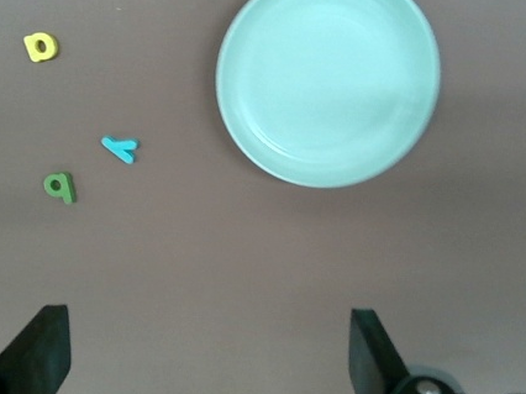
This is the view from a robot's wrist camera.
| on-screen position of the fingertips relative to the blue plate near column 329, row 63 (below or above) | below |
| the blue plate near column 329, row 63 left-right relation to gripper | right |
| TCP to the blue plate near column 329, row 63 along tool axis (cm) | 29.2 |
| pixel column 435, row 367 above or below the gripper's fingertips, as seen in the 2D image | below |
